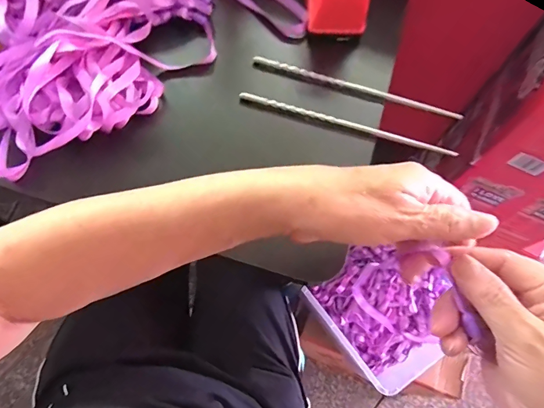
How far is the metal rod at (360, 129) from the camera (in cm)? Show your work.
Endpoints: (238, 96), (453, 156)
Physical size ≈ 22.6 cm
Size in the image = √((453 − 238)² + (156 − 96)²) = 223 px
Focal length ≈ 370 px
Distance = focal length × physical size / size in the image = 370 × 22.6 / 223 = 37.5 cm
